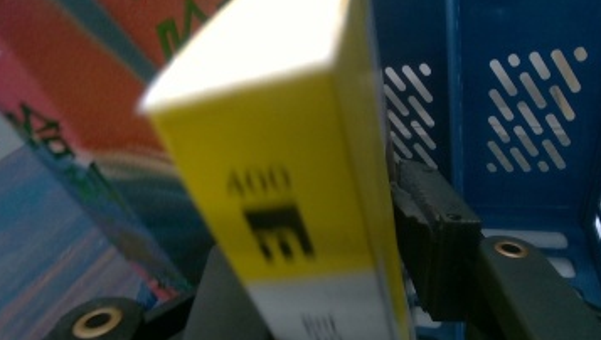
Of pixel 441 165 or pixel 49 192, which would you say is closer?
pixel 49 192

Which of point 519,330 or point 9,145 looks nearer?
point 519,330

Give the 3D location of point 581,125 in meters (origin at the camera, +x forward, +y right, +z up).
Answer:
(0.212, 0.171, 0.027)

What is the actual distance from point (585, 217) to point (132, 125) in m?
0.292

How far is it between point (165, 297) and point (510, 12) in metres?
0.209

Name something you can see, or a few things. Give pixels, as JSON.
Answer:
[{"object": "yellow book", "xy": [300, 172]}]

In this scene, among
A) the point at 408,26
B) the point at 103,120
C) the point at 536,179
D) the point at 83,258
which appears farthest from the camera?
the point at 536,179

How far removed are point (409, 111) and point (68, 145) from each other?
214 mm

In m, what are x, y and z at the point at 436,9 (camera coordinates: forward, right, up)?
(0.200, 0.077, 0.090)

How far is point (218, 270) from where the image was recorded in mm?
68

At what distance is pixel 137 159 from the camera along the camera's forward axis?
80mm

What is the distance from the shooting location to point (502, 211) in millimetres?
271

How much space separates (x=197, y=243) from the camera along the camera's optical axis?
0.312ft

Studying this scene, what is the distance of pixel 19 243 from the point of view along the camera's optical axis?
13.2cm

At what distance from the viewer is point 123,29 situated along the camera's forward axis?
0.077 metres

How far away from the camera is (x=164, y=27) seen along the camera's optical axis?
0.086 metres

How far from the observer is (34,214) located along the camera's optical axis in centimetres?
13.6

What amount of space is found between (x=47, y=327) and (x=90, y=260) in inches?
1.04
